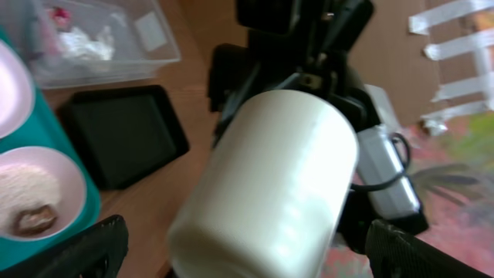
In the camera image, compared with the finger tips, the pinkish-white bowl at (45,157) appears higher.
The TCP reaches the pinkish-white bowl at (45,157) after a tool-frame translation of 11.4 in left, 4.2 in down and 9.2 in forward.
